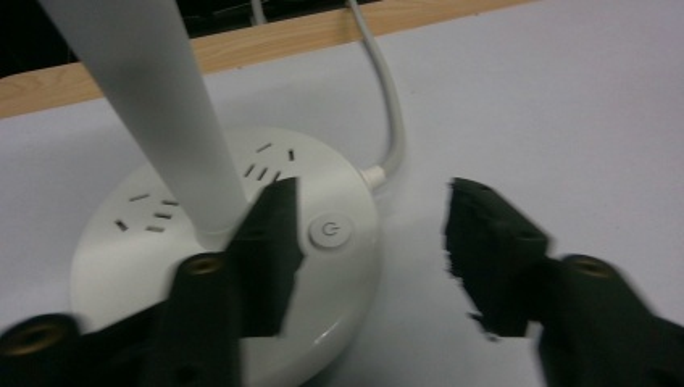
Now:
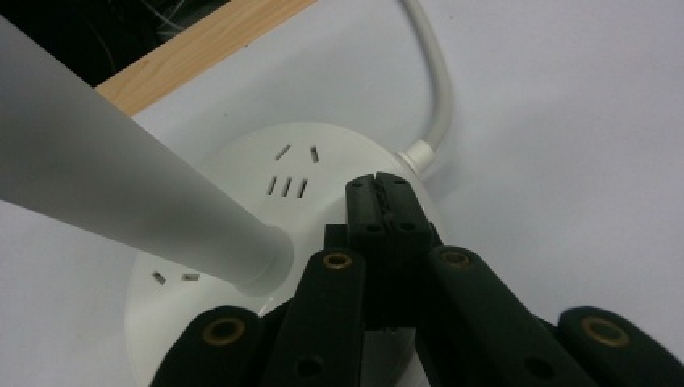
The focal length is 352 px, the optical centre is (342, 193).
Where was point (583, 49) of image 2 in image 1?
[502, 136]
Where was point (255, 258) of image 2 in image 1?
[231, 213]
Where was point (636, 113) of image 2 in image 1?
[530, 186]
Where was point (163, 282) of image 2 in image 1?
[125, 230]
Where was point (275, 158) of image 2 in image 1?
[256, 151]
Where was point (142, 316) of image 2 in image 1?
[94, 257]
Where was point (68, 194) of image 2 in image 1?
[139, 89]
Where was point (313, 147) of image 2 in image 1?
[291, 150]
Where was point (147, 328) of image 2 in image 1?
[97, 267]
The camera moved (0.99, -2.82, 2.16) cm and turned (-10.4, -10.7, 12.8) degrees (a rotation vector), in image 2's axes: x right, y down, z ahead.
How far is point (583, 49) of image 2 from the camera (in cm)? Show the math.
Same point in image 1: (502, 136)
Lens distortion: small
With the camera's turn undone = (502, 136) rotated by (10.4, 10.7, -12.8) degrees = (574, 8)
Disparity in y = 8 - 49 = -41 px
Pixels from centre = 8 - 193 = -185 px
Depth = (focal length * move down - pixels from centre * move ahead) / disparity = (352 * (-2.82) - (-185) * 2.16) / (-41) = (-992.64 - (-399.6)) / (-41) = -593.04 / (-41) = 14.5 cm
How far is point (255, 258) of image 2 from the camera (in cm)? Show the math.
Same point in image 1: (231, 213)
Lens distortion: small
With the camera's turn undone = (231, 213) rotated by (10.4, 10.7, -12.8) degrees = (299, 166)
Disparity in y = 166 - 258 = -92 px
Pixels from centre = 166 - 193 = -27 px
Depth = (focal length * move down - pixels from centre * move ahead) / disparity = (352 * (-2.82) - (-27) * 2.16) / (-92) = (-992.64 - (-58.32)) / (-92) = -934.32 / (-92) = 10.2 cm
